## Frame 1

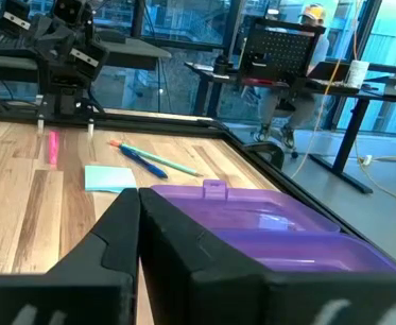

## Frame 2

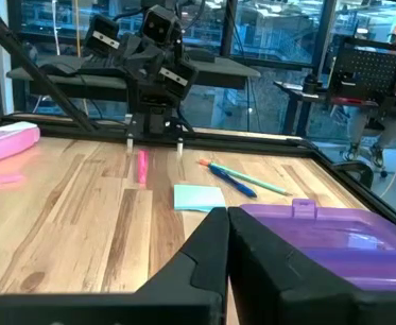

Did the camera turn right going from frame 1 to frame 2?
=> no
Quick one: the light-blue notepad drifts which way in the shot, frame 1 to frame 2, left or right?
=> right
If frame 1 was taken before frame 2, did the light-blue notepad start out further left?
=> yes
